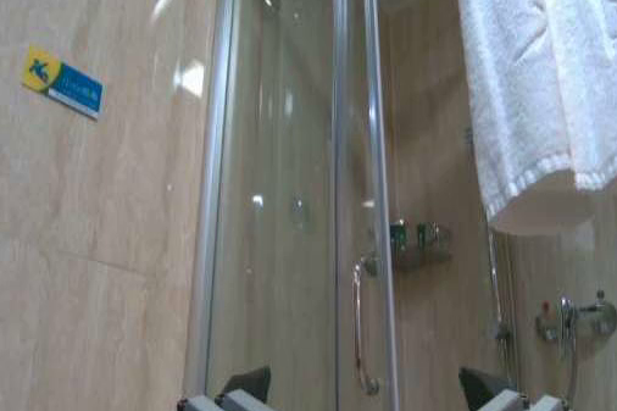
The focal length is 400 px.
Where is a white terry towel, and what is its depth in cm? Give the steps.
Location: (529, 192)
Endpoints: (470, 97), (557, 79)
Apparent size = √((557 − 470)² + (97 − 79)²) = 89 px
Physical size ≈ 11.2 cm
Depth = focal length × physical size ÷ apparent size = 400 × 11.2 ÷ 89 = 50.3 cm
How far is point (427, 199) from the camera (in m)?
1.50
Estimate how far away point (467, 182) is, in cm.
139.7
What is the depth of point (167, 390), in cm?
76.5
